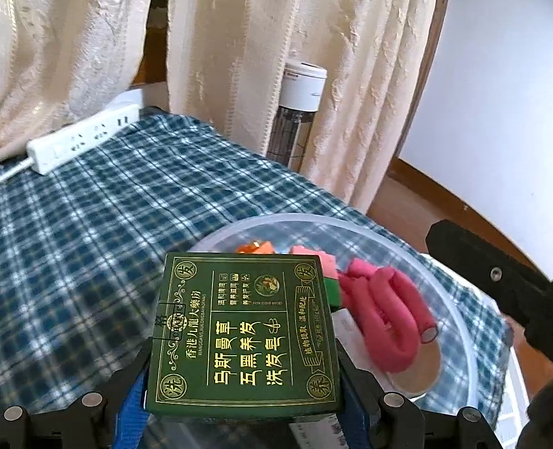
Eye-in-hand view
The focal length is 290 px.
(1) How far away from the viewer does the point at (414, 241) sit, in metres? Leave out the unit.
Solution: 1.715
(2) Please report the distance between the lens and the point at (313, 385). Measure in metres. Leave out the unit.
Solution: 0.084
(3) Identify the one closer to the camera: the point at (465, 290) or the point at (41, 415).
Solution: point at (41, 415)
(4) So how far away from us is the point at (189, 194) in this picture, in metres? Leave out the unit.
Solution: 0.292
(5) Say which is more distant from the camera: the point at (196, 226) or the point at (417, 161).
Solution: point at (417, 161)
(6) Calculate the distance from the point at (189, 194) to the point at (41, 415). Measure in metres. Leave out the unit.
Solution: 0.259
